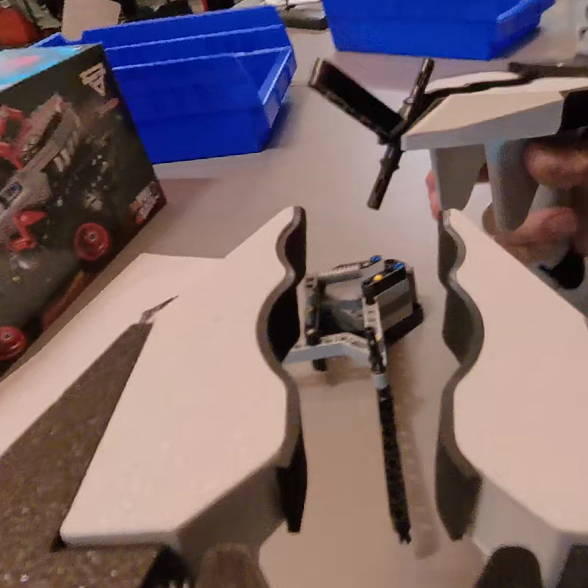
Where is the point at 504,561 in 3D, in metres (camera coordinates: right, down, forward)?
(0.024, 0.029, 0.058)

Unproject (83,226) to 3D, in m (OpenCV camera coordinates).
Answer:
(-0.147, -0.052, 0.422)

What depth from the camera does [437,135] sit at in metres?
0.178

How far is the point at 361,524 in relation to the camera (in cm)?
23.3

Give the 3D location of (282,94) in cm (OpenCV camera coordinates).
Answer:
(-0.6, -21.9, 58.8)

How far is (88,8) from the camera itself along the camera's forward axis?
3.181 meters

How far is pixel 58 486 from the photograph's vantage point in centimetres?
7.4

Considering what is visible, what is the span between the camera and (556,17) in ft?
2.541

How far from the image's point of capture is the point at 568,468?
6.7 centimetres

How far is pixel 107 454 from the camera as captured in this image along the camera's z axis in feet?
0.254

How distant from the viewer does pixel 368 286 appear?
28.3cm

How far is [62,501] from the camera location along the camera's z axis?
0.238 feet
